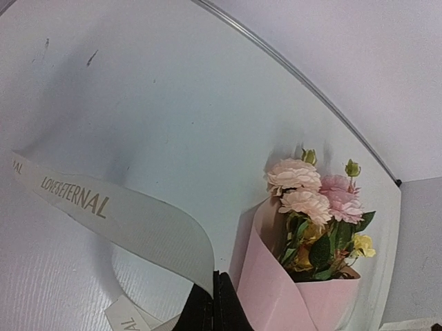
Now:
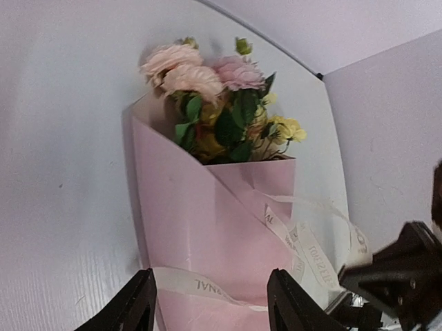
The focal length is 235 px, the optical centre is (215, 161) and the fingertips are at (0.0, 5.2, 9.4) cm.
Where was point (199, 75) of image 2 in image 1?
[318, 206]
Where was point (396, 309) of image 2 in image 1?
out of view
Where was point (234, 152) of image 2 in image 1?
[319, 273]
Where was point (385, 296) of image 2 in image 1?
out of view
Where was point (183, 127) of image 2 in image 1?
[291, 251]
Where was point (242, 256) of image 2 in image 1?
out of view
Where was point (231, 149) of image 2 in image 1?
[318, 270]
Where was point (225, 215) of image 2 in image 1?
[296, 326]
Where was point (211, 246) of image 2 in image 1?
out of view
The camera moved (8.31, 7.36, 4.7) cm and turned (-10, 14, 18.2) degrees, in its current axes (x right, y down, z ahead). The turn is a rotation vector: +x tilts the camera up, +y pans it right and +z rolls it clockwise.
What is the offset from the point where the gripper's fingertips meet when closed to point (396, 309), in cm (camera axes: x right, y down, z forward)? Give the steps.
Same point in image 1: out of view, so can't triangulate
Depth ≈ 13.0 cm
Right of the camera ≈ 15.4 cm
Down from the camera ≈ 12.6 cm
From the fingertips = (right, down, depth) - fingertips = (15.4, 12.6, 13.0) - (0.0, 5.2, 9.4) = (15.4, 7.4, 3.6) cm
Between the fingers? no
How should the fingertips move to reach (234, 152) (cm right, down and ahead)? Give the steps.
Same point in image 1: (319, 273)
Lens distortion: too large to triangulate
Depth ≈ 29.0 cm
Right of the camera = (x - centre x) * depth / focal length = (234 - 215) * 29.0 / 235 = 2.3 cm
Down from the camera = (y - centre y) * depth / focal length = (152 - 161) * 29.0 / 235 = -1.1 cm
From the fingertips = (right, down, depth) - fingertips = (2.3, -1.1, 29.0) - (0.0, 5.2, 9.4) = (2.3, -6.3, 19.6) cm
Between the fingers? no
